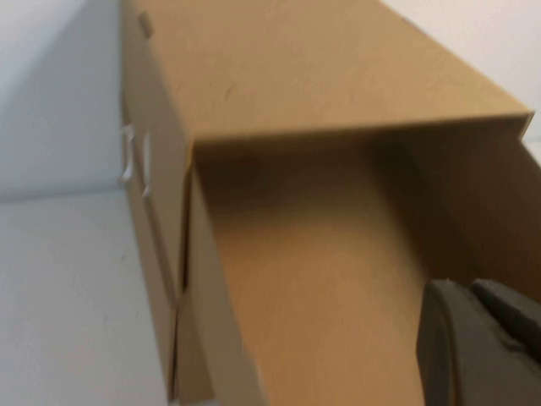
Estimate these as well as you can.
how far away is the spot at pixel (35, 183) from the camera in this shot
656 millimeters
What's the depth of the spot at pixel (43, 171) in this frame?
649 millimeters
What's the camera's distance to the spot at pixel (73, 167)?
659 millimeters
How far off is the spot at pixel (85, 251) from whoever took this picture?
607 millimeters
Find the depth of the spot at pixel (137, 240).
623 millimeters
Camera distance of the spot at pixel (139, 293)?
570 millimeters
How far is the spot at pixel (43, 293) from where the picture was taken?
554 millimeters
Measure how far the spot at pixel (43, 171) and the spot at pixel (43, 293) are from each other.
173 millimeters
